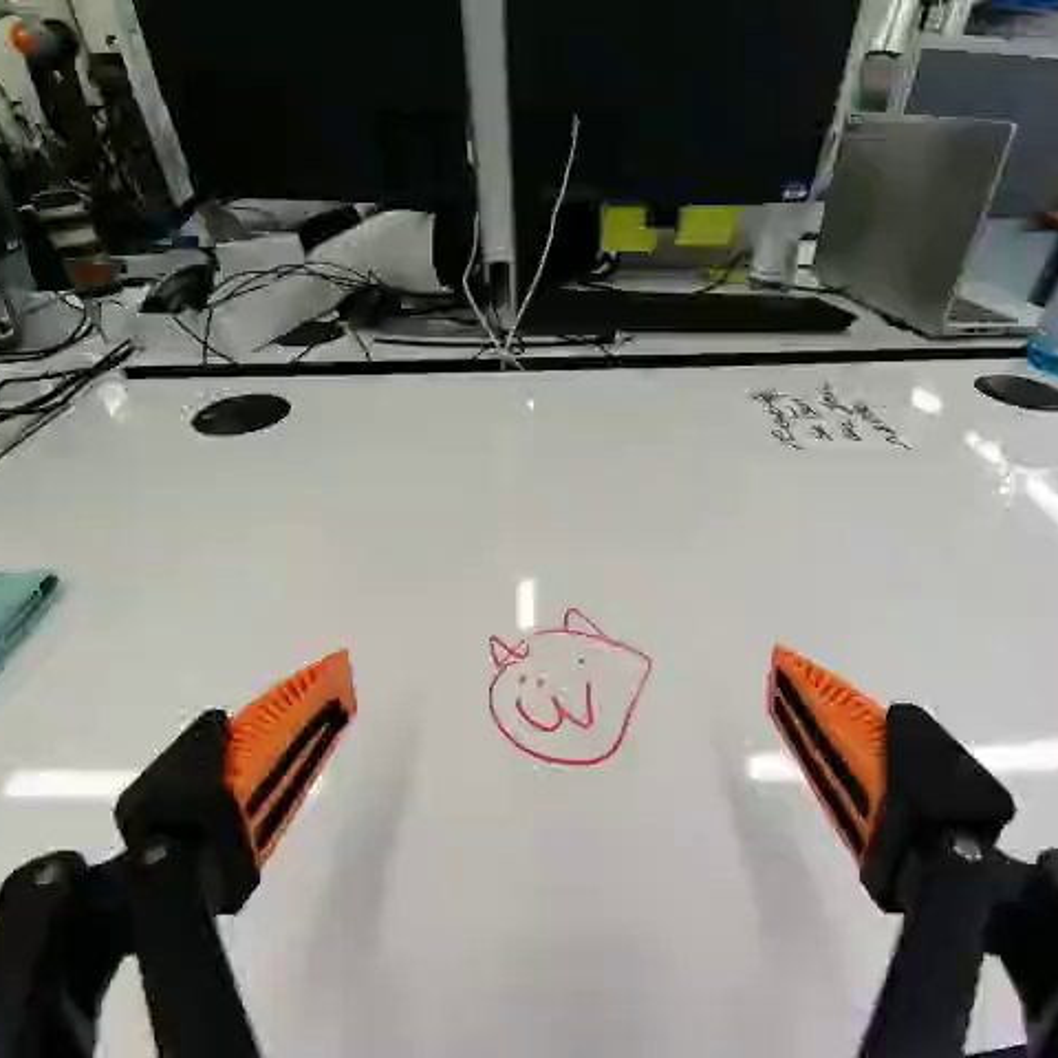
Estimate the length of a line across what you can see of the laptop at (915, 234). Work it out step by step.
Physical span ≈ 26.8 cm
Opposite edges: (912, 116), (919, 332)
Apparent span = √((919 − 912)² + (332 − 116)²) = 216 px
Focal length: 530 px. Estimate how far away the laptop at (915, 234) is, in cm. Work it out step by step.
Distance = focal length × physical span / apparent span = 530 × 26.8 / 216 = 65.8 cm
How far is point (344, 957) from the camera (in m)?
0.187
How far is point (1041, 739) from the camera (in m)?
0.256
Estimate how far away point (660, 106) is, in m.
0.556
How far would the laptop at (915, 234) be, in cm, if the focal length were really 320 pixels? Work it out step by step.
Distance = focal length × physical span / apparent span = 320 × 26.8 / 216 = 39.7 cm
